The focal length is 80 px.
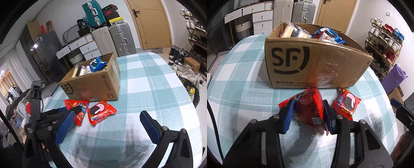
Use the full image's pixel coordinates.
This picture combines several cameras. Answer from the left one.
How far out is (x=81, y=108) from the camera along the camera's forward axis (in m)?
0.221

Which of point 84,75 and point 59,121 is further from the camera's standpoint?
point 84,75

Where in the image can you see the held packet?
[76, 104]

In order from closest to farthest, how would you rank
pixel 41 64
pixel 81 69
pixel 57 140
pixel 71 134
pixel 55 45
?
pixel 57 140
pixel 71 134
pixel 81 69
pixel 55 45
pixel 41 64

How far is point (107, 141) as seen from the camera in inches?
6.50

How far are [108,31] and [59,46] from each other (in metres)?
1.439

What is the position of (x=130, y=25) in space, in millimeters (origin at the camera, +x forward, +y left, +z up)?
(1348, -546, 1509)

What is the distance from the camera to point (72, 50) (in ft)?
4.709

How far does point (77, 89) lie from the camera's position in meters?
0.259

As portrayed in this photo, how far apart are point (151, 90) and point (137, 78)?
8.2 centimetres

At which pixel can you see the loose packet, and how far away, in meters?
(101, 112), 0.207 meters

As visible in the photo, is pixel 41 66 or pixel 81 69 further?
pixel 41 66

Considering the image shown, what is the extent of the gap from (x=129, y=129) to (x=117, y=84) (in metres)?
0.138

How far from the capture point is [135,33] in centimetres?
148.4

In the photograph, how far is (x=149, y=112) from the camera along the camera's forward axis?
0.184 meters

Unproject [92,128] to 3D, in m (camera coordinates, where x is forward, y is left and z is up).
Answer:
(0.205, 0.041, -0.112)

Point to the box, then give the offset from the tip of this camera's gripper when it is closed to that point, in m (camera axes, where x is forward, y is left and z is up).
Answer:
[93, 87], offset (0.108, 0.043, 0.040)

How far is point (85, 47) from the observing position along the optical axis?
1391 mm

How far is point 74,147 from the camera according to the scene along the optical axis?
17.0 centimetres

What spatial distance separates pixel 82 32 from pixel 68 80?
1.530 meters
